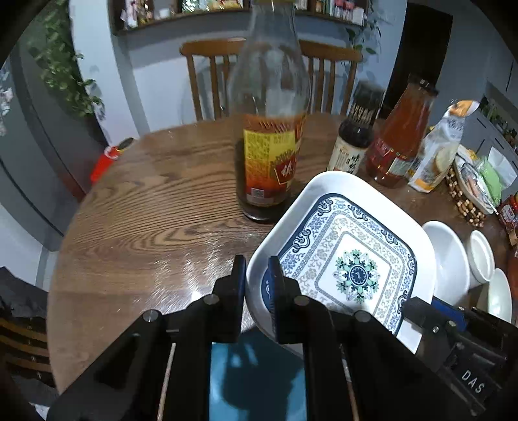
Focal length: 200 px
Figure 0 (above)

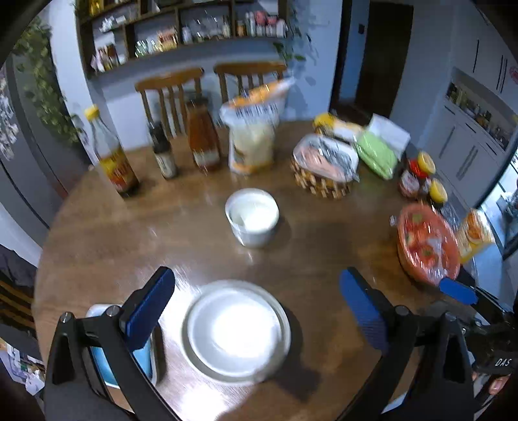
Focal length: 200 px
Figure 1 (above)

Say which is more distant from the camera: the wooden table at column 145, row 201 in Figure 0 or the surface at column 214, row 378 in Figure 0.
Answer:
the wooden table at column 145, row 201 in Figure 0
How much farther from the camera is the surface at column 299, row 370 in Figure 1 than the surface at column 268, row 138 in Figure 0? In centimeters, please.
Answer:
8.1 cm
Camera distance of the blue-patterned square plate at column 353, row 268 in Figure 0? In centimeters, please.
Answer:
13.7 cm
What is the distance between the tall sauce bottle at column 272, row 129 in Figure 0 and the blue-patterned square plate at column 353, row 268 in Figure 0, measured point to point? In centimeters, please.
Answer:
12.0 cm
